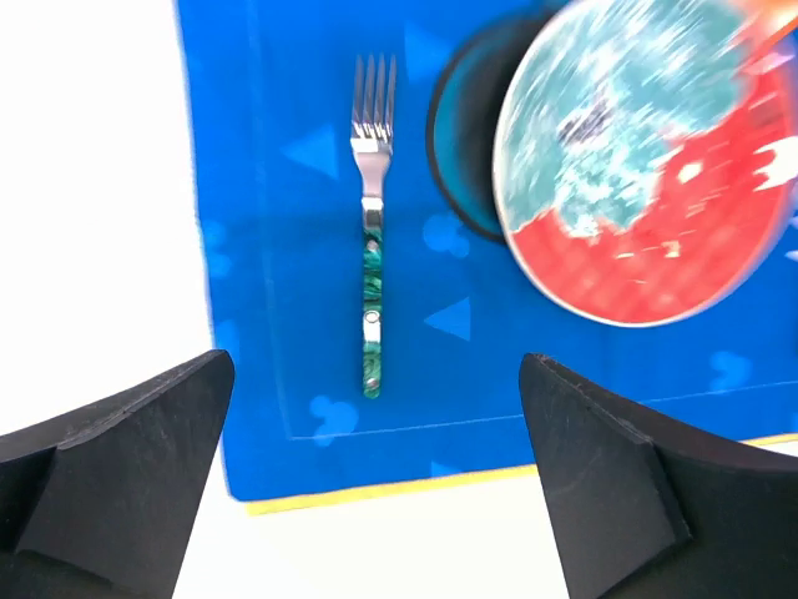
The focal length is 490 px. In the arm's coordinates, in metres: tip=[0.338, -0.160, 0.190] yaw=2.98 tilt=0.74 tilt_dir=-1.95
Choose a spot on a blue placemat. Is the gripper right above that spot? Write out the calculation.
Blue placemat: at (269, 63)
Where the gripper would land: (334, 289)
Offset right in the image ~ -0.037 m
Offset up in the image ~ 0.137 m
Image right, in the arm's axes = (cos(yaw), sin(yaw)) = (cos(2.98), sin(2.98)) = (-0.987, 0.161)
Image up, in the arm's axes = (-sin(yaw), cos(yaw)) = (-0.161, -0.987)
Move = offset right * image right + offset up * image up = -0.037 * (-0.987, 0.161) + 0.137 * (-0.161, -0.987) = (0.014, -0.141) m
Goal = tip + move = (0.338, -0.160) + (0.014, -0.141) = (0.352, -0.301) m
Distance to move = sqrt(0.014**2 + (-0.141)**2) = 0.142 m
Lined up (within 0.02 m)? 0.142 >= 0.02, so no
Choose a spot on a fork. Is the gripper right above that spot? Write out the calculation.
Fork: at (372, 105)
Where the gripper would land: (334, 289)
Offset right in the image ~ 0.024 m
Offset up in the image ~ 0.114 m
Image right, in the arm's axes = (cos(yaw), sin(yaw)) = (cos(2.98), sin(2.98)) = (-0.987, 0.161)
Image up, in the arm's axes = (-sin(yaw), cos(yaw)) = (-0.161, -0.987)
Move = offset right * image right + offset up * image up = 0.024 * (-0.987, 0.161) + 0.114 * (-0.161, -0.987) = (-0.042, -0.109) m
Goal = tip + move = (0.338, -0.160) + (-0.042, -0.109) = (0.296, -0.269) m
Distance to move = sqrt((-0.042)**2 + (-0.109)**2) = 0.117 m
Lined up (within 0.02 m)? 0.117 >= 0.02, so no
